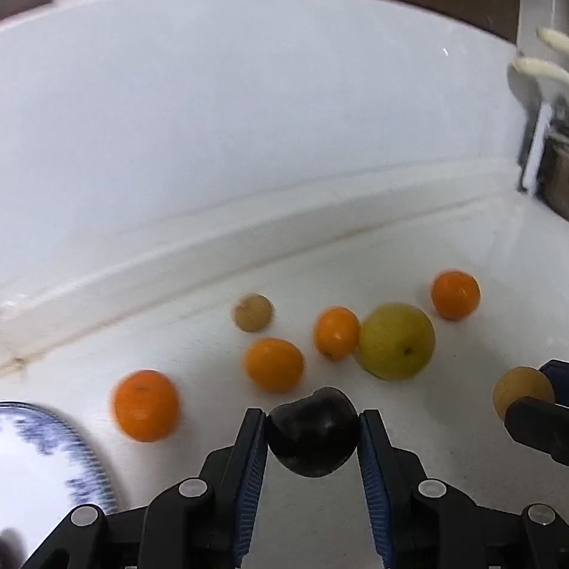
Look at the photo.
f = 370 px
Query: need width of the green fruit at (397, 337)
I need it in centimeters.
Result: 4.6
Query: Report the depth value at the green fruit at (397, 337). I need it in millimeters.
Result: 205
